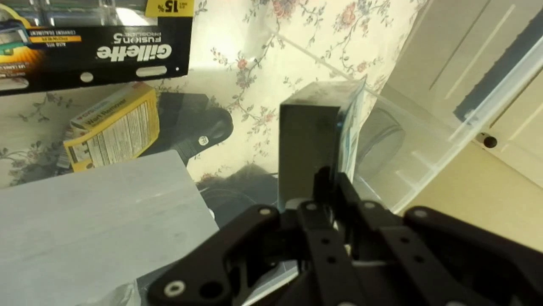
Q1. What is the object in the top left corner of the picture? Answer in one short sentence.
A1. It is a Gillette Fusion5 razor package.

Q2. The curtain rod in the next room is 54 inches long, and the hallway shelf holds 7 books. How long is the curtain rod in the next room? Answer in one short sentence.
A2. The curtain rod is 54 inches long.

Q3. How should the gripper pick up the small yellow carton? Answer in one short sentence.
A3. Grip it gently by its opposite sides so the thin card isn't crushed.

Q4. Give me the depth of the point seen at <115, 127>.
A4. Maybe 30 cm.

Q5. Depth check: which is nearer the camera, the grey box seen at <306, 140> or the black Gillette pack seen at <140, 55>?
A5. That would be the grey box.

Q6. Measure the point seen at <115, 127> to the grey box seen at <306, 140>, straight line.
A6. roughly 24 cm

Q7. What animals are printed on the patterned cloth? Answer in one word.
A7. Flowers

